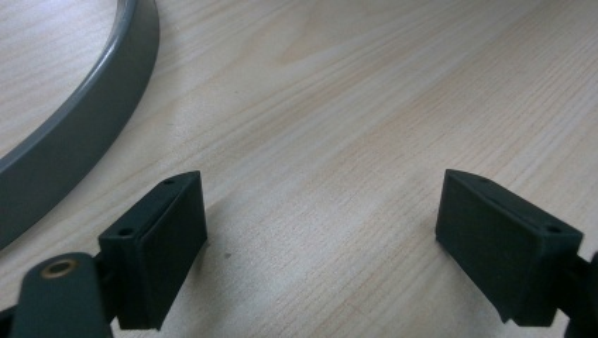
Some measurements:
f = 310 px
Please tell me the depth of the spot at 590,247 as seen from the camera. Give it in cm. Digits only. 10.2
Checking: how far is the spot at 340,95 from my camera right now? Give it in cm. Digits only. 13.4
Can you tell how far the spot at 281,99 is from the camera? Give it in cm. Digits only. 13.2
At what distance from the camera does the spot at 33,106 appear? Give it in cm. Digits only. 13.0
Between the spot at 560,297 and the spot at 590,119, what's closest to the camera? spot at 560,297
